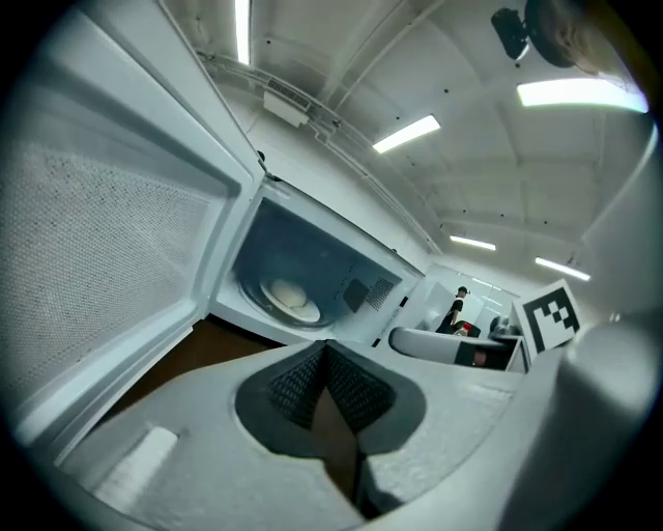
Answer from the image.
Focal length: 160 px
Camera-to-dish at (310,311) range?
It's 1.1ft away.

